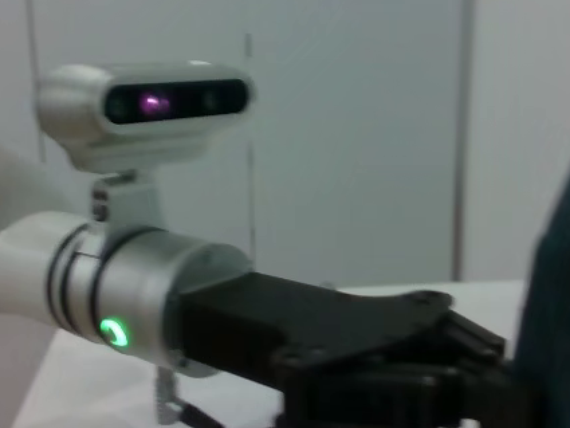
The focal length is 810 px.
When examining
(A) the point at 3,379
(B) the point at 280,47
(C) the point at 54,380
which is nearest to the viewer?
(C) the point at 54,380

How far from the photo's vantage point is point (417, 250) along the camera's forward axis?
3.928 feet

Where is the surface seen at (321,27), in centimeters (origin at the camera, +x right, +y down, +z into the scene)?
(5.0, -25.7, 111.0)

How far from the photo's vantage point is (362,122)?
45.14 inches

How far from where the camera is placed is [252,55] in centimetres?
112.8

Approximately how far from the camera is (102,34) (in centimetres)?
112.9

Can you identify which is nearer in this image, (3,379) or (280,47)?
(280,47)

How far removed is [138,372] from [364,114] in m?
0.683

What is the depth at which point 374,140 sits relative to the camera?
3.785ft

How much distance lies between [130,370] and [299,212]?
0.677m

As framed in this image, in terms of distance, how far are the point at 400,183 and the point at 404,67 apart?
0.166 meters

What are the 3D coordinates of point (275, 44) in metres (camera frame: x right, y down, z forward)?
(-0.013, -0.235, 1.120)

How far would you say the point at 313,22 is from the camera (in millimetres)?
1108

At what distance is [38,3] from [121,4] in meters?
0.118

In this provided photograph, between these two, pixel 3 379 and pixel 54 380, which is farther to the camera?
pixel 3 379

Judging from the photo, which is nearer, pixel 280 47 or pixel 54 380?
pixel 54 380

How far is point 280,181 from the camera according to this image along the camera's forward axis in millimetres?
1185

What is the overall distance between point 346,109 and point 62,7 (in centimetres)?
42.0

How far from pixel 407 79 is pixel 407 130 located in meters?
0.072

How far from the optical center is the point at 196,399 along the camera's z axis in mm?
506

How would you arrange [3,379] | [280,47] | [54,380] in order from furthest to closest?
1. [3,379]
2. [280,47]
3. [54,380]

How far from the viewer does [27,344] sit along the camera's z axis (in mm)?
1528

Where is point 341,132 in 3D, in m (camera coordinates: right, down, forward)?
(0.080, -0.117, 1.153)
